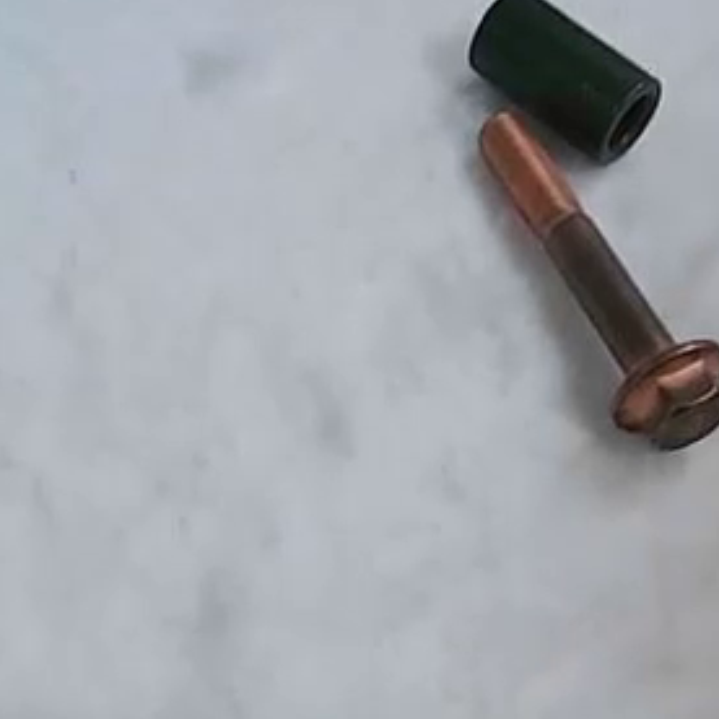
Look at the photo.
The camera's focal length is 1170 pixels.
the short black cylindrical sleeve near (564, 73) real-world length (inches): 1.6
